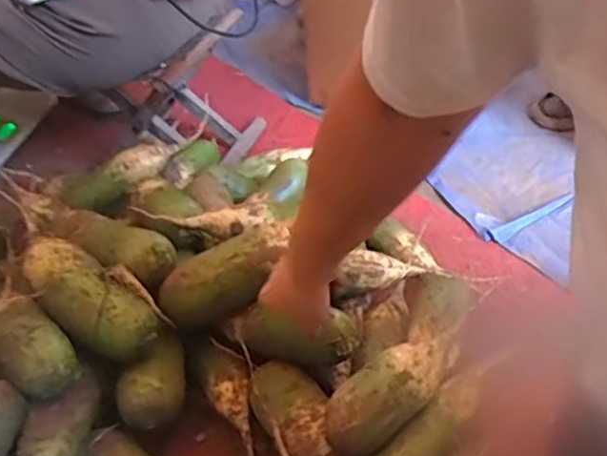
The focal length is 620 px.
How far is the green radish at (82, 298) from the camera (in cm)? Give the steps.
Endpoints: (23, 252), (147, 348)
True size ≈ 16.6 cm
Apparent size = √((147 − 23)² + (348 − 252)²) = 157 px
Depth = focal length × true size / apparent size = 620 × 16.6 / 157 = 65.6 cm
